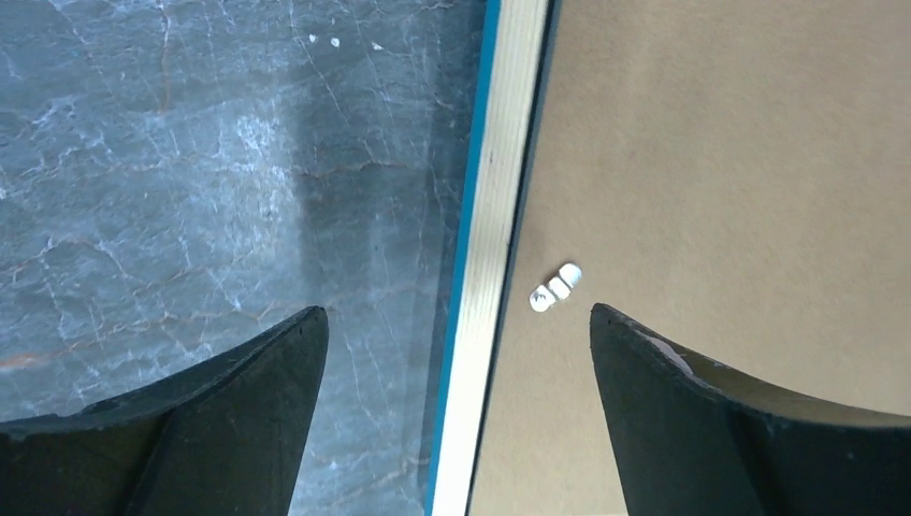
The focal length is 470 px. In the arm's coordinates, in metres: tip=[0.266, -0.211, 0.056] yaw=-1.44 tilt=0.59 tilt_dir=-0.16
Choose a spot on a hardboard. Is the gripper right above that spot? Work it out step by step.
Hardboard: at (719, 180)
Going straight down, the gripper lands at: (437, 272)
Offset right in the image ≈ 0.108 m
Offset up in the image ≈ 0.037 m
Image right, in the arm's axes = (cos(yaw), sin(yaw)) = (cos(-1.44), sin(-1.44)) = (0.130, -0.991)
Image up, in the arm's axes = (-sin(yaw), cos(yaw)) = (0.991, 0.130)
Move = offset right × image right + offset up × image up = 0.108 × (0.130, -0.991) + 0.037 × (0.991, 0.130) = (0.051, -0.102) m
Goal = tip + move = (0.266, -0.211) + (0.051, -0.102) = (0.317, -0.313) m
Distance to move = √(0.051² + (-0.102)²) = 0.114 m
Lined up (within 0.02 m)? 0.114 ≥ 0.02, so no
